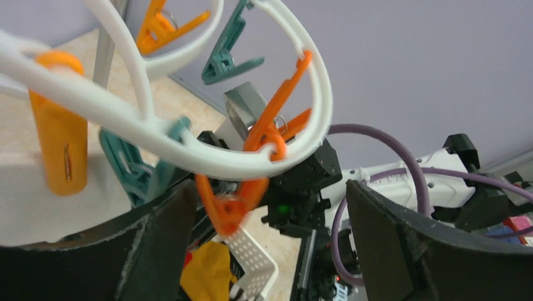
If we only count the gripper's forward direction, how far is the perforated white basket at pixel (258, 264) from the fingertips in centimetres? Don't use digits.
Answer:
Nine centimetres.
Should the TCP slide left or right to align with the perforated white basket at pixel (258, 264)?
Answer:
Left.
